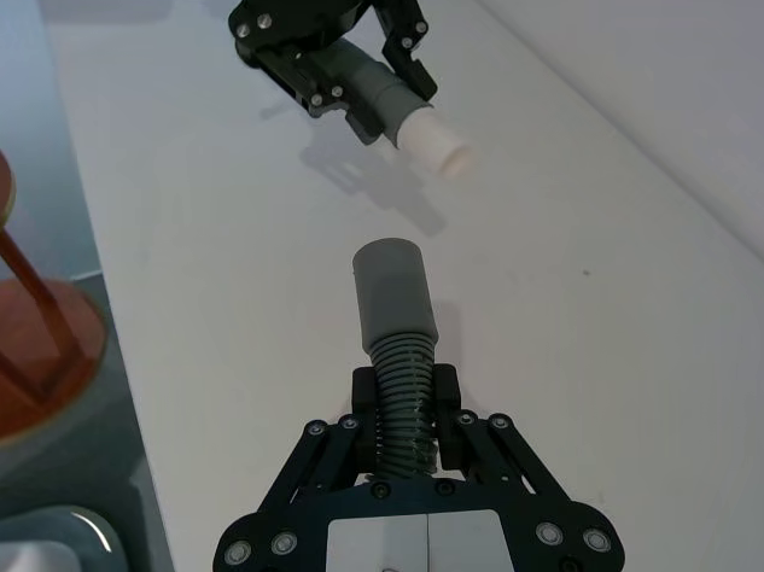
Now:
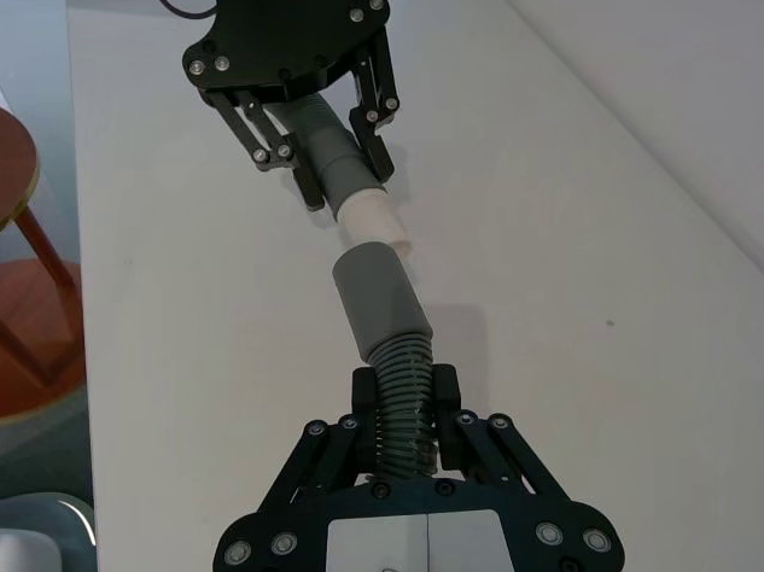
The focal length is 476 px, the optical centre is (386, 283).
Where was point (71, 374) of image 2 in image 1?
[64, 389]
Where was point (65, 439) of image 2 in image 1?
[66, 454]
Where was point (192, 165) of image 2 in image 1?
[181, 166]
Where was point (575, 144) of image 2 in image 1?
[536, 116]
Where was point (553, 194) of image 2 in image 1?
[520, 164]
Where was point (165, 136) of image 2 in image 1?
[151, 141]
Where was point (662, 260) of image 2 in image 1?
[623, 215]
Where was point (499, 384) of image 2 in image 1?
[488, 339]
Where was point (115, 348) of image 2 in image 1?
[134, 339]
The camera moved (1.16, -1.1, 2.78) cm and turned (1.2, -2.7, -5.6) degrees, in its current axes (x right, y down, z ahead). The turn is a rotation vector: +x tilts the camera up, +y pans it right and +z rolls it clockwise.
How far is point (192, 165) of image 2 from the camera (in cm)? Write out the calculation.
In image 1: (181, 166)
Lens distortion: small
Corrected for the turn = (181, 166) rotated by (-1.2, 2.7, 5.6) degrees = (220, 161)
Shift in x = 220 - 192 = 28 px
Pixels from centre = 220 - 386 = -166 px
Depth = (focal length * move right - pixels from centre * move ahead) / shift = (476 * 1.16 - (-166) * 2.78) / 28 = (552.16 - (-461.48)) / 28 = 1013.64 / 28 = 36.2 cm
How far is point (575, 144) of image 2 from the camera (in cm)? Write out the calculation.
In image 1: (536, 116)
Lens distortion: small
Corrected for the turn = (536, 116) rotated by (-1.2, 2.7, 5.6) degrees = (575, 141)
Shift in y = 141 - 144 = -3 px, too small to triangulate
Depth: about 43.1 cm
